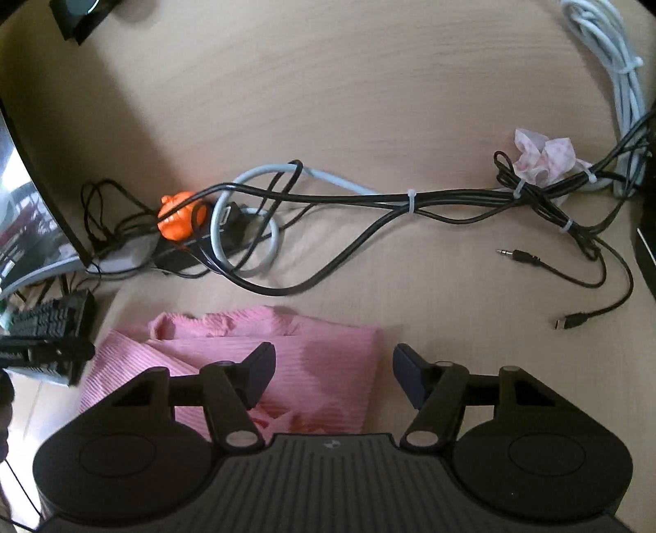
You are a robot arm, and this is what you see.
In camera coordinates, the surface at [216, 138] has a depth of 0.259 metres.
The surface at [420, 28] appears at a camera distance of 0.153 metres.
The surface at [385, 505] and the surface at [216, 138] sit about 0.306 metres from each other.
